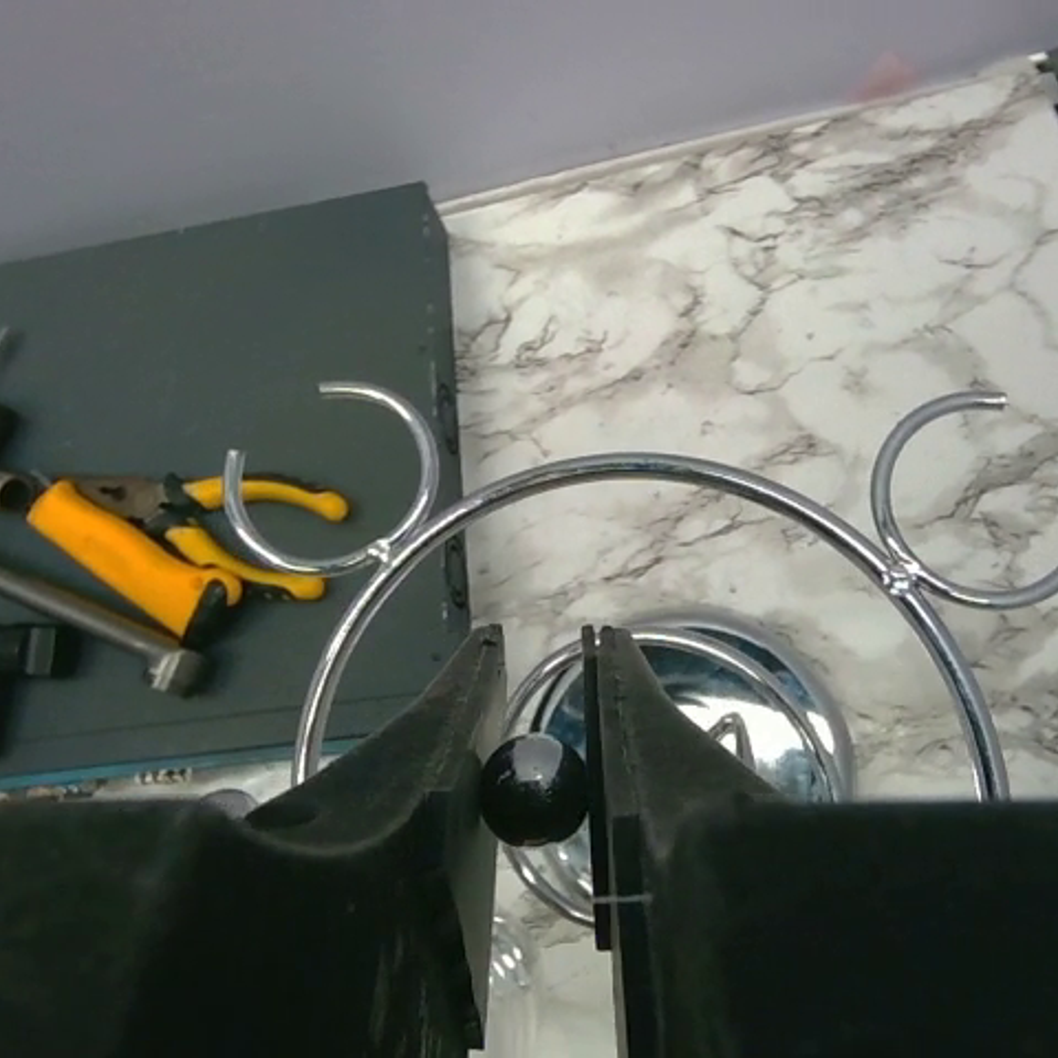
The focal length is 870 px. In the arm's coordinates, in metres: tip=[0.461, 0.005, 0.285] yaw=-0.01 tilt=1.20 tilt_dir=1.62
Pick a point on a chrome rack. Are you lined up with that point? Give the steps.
Chrome rack: pixel (763, 739)
Where the gripper would land if lowered straight down: (673, 759)
Offset right in the image ≈ 0.042 m
Offset up in the image ≈ 0.006 m
Image right, in the arm's axes = (cos(yaw), sin(yaw)) = (cos(-0.01), sin(-0.01)) = (1.000, -0.010)
Image up, in the arm's axes = (-sin(yaw), cos(yaw)) = (0.010, 1.000)
Move = offset right × image right + offset up × image up = 0.042 × (1.000, -0.010) + 0.006 × (0.010, 1.000) = (0.042, 0.006) m
Target = tip + move = (0.461, 0.005) + (0.042, 0.006) = (0.503, 0.011) m
Length of the move = √(0.042² + 0.006²) = 0.042 m
Lined up (within 0.02 m)? 0.042 ≥ 0.02, so no
